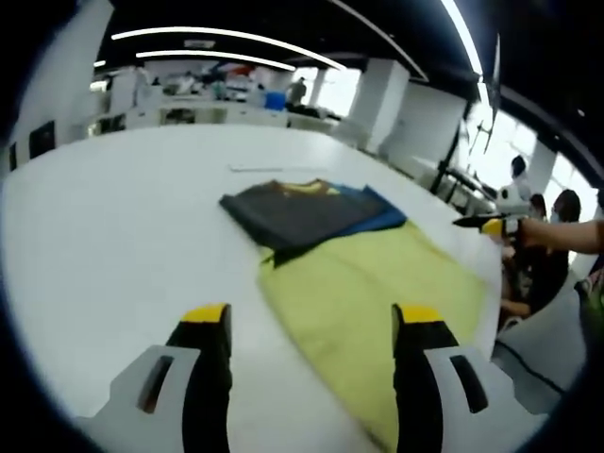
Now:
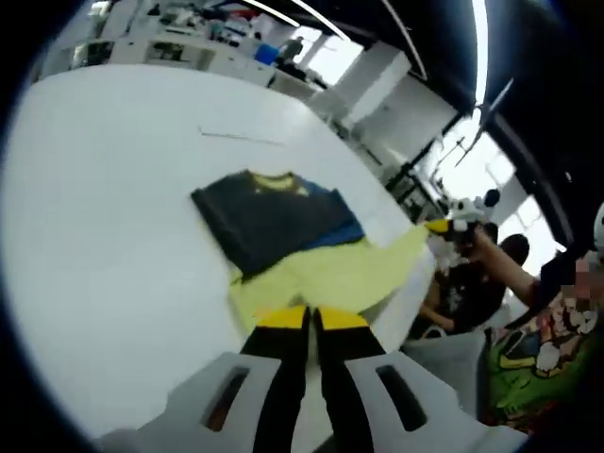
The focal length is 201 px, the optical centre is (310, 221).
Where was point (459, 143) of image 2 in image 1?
[480, 128]
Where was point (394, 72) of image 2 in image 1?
[396, 84]
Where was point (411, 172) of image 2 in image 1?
[448, 168]
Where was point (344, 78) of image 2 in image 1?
[355, 105]
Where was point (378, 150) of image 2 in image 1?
[408, 164]
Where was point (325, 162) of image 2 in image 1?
[364, 178]
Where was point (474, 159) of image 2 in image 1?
[498, 140]
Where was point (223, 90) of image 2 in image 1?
[243, 134]
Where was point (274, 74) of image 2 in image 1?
[288, 118]
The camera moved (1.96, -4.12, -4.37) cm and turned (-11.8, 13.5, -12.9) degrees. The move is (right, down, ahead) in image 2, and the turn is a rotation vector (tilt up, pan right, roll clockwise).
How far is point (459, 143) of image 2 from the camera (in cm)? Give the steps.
In image 1: (480, 128)
Lens distortion: too large to triangulate
Depth by eye ≈ 144.2 cm
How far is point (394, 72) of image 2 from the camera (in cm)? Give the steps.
In image 1: (396, 84)
Lens distortion: too large to triangulate
Depth by eye ≈ 316.8 cm
